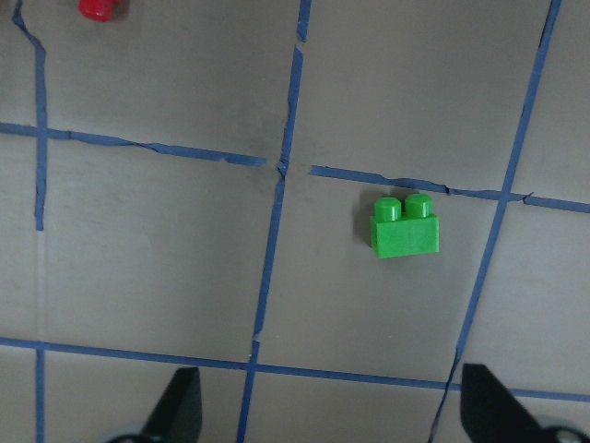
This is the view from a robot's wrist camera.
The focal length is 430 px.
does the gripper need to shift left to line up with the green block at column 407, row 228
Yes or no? No
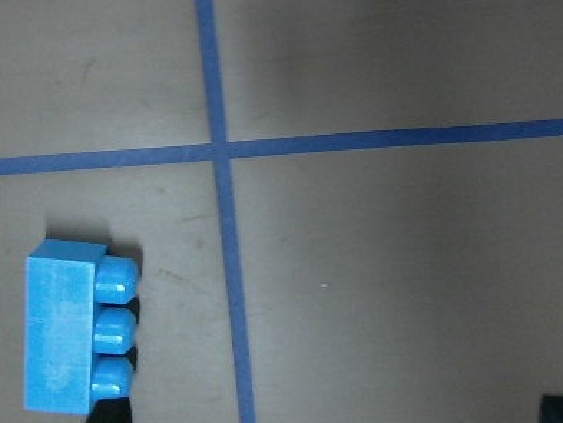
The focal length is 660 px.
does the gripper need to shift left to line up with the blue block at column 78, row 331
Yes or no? Yes
